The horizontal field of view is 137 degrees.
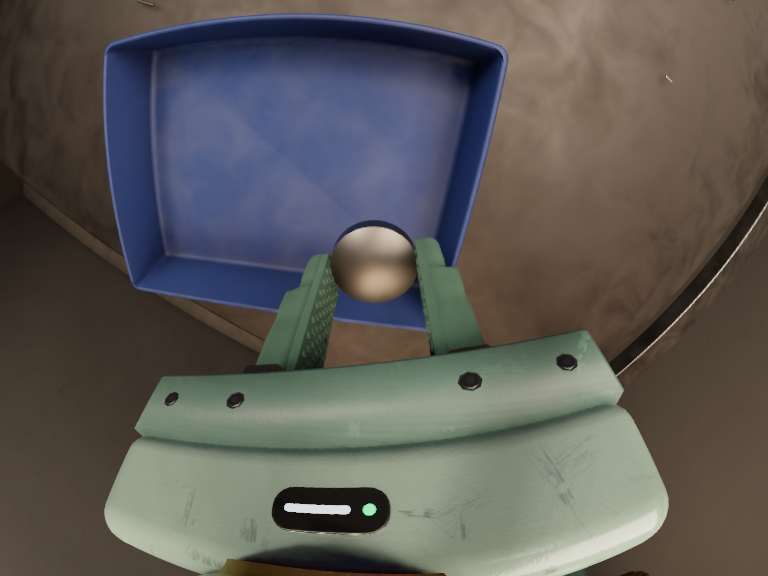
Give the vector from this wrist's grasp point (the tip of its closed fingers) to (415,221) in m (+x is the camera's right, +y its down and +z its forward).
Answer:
(0.029, -0.041, 0.096)

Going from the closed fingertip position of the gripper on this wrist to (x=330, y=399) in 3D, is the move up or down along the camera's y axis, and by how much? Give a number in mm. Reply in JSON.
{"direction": "down", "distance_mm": 34}

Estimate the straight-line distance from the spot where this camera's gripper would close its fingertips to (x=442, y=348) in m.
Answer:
0.075

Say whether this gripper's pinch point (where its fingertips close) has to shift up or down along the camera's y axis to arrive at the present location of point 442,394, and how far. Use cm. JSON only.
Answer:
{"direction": "down", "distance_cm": 3.1}

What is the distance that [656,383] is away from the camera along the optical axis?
38.22 inches

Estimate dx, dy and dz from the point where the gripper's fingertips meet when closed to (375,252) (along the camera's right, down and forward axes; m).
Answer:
(0.001, -0.004, -0.017)

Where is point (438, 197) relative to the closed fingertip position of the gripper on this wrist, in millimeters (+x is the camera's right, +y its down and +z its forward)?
(46, -58, 85)

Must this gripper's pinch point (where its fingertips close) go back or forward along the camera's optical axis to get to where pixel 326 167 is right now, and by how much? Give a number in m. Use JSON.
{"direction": "forward", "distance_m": 0.072}

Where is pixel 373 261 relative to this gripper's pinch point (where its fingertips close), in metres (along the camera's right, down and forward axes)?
(0.000, 0.000, -0.014)

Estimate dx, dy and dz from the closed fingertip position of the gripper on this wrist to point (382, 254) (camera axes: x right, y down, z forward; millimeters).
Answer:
(4, -3, -16)

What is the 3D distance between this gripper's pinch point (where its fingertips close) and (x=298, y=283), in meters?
0.126

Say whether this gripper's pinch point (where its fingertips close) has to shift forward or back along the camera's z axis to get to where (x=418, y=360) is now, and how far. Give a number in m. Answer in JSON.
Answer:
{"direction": "back", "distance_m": 0.087}

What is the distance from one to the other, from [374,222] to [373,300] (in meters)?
0.038

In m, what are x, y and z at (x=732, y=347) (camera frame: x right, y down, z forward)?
(1.365, 0.233, 0.699)

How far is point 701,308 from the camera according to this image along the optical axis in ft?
1.067

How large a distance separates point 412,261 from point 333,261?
0.035 m

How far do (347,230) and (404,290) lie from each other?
0.128 ft

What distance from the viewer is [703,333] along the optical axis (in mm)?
850

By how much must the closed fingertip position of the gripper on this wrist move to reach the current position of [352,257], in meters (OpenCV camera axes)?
(-0.009, -0.002, -0.014)

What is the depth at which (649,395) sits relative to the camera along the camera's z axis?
976 mm
